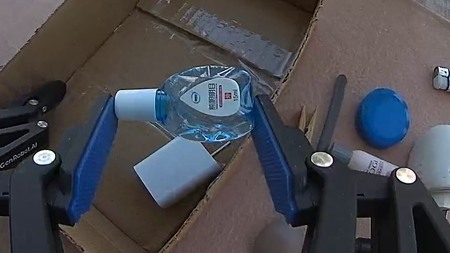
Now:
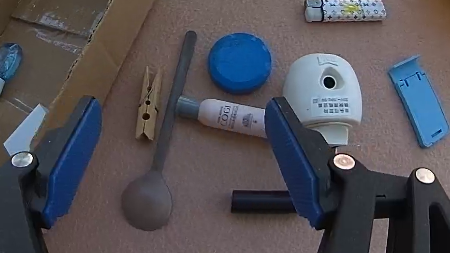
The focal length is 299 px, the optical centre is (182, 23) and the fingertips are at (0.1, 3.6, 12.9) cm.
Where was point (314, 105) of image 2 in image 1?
out of view
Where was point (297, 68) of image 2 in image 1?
[434, 136]
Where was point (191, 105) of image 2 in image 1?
[340, 152]
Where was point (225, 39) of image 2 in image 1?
[376, 92]
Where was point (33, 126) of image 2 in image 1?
[181, 155]
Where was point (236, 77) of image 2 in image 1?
[381, 132]
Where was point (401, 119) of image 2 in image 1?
out of view
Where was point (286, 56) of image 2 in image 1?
[417, 118]
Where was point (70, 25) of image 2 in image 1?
[217, 38]
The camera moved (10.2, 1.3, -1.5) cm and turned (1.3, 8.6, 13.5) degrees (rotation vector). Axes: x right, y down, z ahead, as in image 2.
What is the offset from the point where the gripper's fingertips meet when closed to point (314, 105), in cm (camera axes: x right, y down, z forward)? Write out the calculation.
Match in image 1: out of view, so can't triangulate
Estimated depth ≈ 15.9 cm
Right of the camera ≈ 7.8 cm
Down from the camera ≈ 4.8 cm
Offset = (right, down, depth) - fingertips = (7.8, 4.8, 15.9) - (0.1, 3.6, 12.9) = (7.7, 1.2, 3.0) cm
Is that point where the fingertips would close? no
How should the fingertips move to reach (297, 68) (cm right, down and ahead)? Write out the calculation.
Match in image 1: (434, 136)
Lens distortion: too large to triangulate
Estimated depth ≈ 18.8 cm
Right of the camera ≈ 7.7 cm
Down from the camera ≈ 3.0 cm
Offset = (right, down, depth) - fingertips = (7.7, 3.0, 18.8) - (0.1, 3.6, 12.9) = (7.6, -0.6, 5.9) cm
Is that point where the fingertips would close? no
